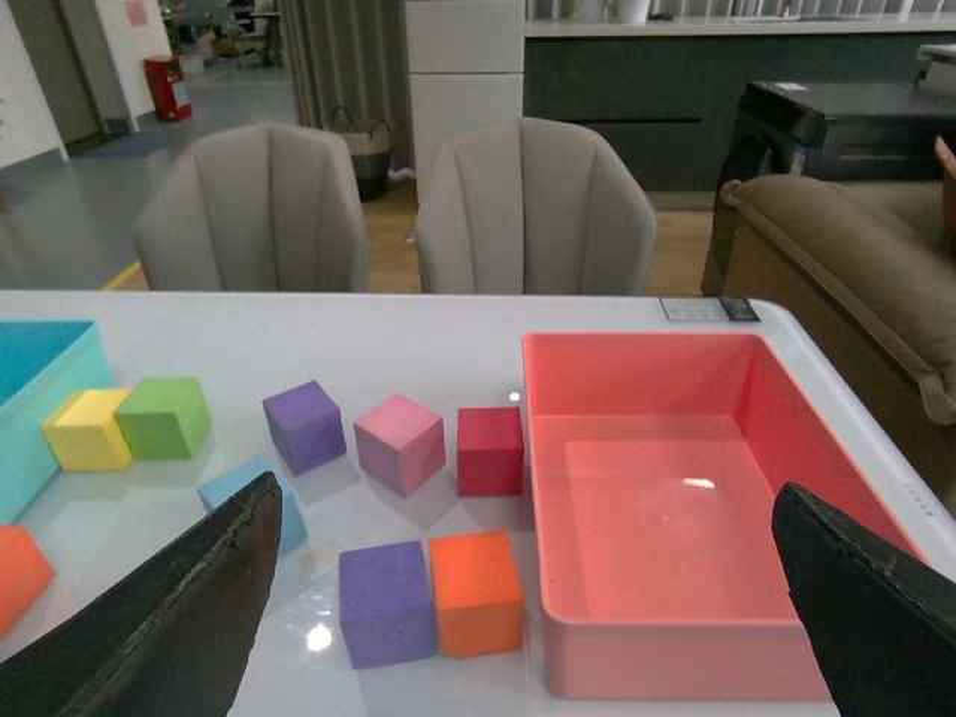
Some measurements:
how far to the orange cube at (480, 598) from gripper tips in each direction
left by 8 millimetres / down by 269 millimetres / forward by 194 millimetres
